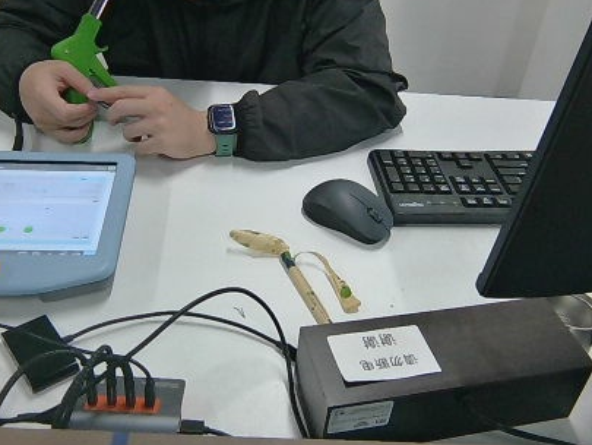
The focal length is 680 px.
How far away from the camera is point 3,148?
841 millimetres

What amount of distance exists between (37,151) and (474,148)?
57.9cm

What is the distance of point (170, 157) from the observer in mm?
853

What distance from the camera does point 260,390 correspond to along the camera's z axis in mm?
591

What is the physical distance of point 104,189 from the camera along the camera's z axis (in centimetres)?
74.1

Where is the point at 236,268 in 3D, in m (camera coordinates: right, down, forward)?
(-0.063, 0.048, 0.706)

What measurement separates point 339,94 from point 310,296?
1.039ft

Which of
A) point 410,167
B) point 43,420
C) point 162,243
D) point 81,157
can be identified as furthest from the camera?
point 410,167

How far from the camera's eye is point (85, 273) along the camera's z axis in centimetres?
63.6

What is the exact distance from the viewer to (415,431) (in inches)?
21.68

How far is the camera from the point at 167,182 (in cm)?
81.5

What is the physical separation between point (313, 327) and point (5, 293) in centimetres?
28.6

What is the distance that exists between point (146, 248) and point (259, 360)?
0.189 m

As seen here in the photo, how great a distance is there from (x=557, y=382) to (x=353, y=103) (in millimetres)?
452

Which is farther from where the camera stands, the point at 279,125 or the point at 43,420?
the point at 279,125

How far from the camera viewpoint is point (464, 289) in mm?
716

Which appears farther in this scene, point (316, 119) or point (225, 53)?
point (225, 53)

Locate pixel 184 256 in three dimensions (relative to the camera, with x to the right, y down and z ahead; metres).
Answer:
(-0.118, 0.036, 0.712)

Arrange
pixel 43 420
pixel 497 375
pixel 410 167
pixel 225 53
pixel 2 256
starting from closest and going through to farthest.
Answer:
1. pixel 43 420
2. pixel 497 375
3. pixel 2 256
4. pixel 410 167
5. pixel 225 53

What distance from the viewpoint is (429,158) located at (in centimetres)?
87.6

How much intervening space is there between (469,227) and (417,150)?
0.542 feet

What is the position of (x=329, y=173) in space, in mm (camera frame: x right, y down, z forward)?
(43, -63, 861)

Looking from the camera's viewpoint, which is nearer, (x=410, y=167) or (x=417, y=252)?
(x=417, y=252)
